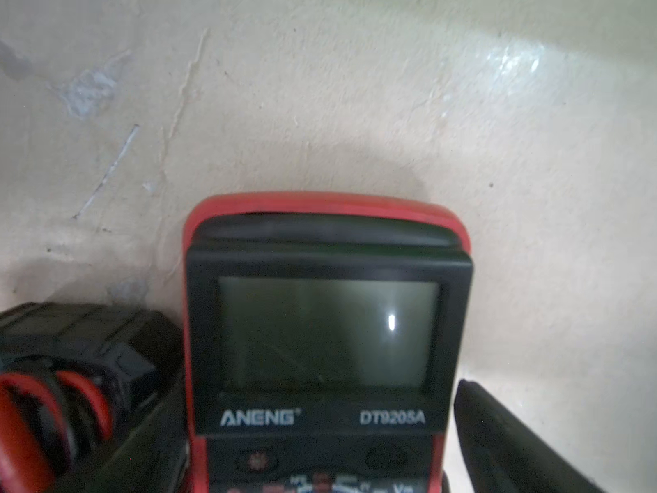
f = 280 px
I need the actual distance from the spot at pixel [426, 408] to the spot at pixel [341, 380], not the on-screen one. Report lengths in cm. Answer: Roughly 2.7 cm.
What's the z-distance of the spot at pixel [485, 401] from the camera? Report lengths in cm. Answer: About 8.2 cm.
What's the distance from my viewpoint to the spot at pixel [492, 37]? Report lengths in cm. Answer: 9.2 cm from the camera.
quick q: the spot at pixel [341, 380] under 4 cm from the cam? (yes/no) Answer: No.
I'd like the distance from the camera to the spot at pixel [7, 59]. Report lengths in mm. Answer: It's roughly 84 mm from the lens.
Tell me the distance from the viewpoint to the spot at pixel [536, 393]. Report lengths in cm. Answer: Looks like 12.4 cm.
